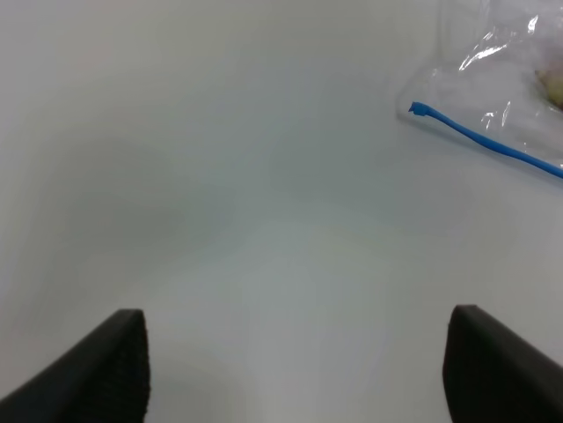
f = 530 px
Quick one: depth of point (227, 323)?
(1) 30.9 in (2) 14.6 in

(2)

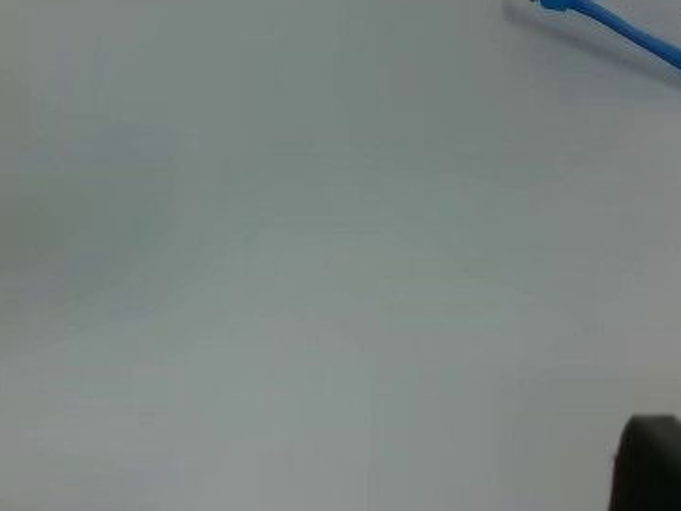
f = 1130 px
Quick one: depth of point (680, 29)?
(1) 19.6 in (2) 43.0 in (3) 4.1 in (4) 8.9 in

(1)

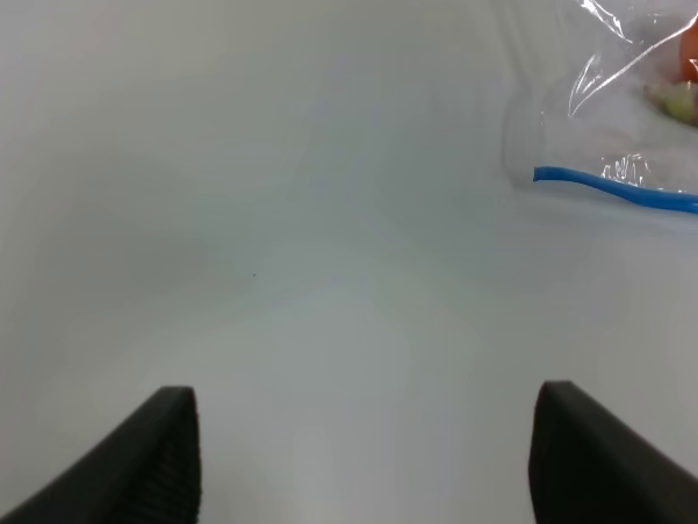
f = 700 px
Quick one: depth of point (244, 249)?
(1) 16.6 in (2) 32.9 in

(1)

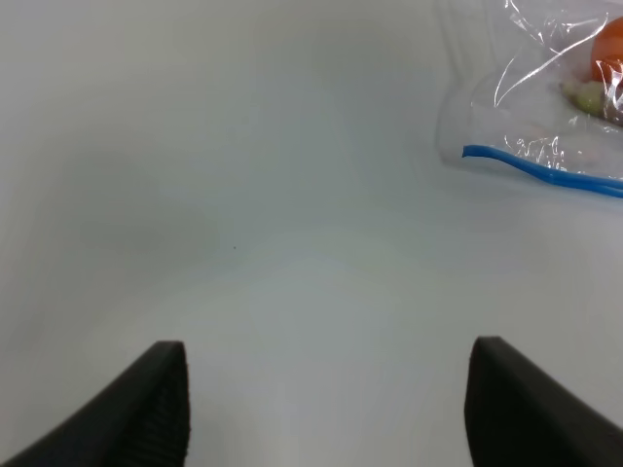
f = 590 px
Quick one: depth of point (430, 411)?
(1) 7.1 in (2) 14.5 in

(2)

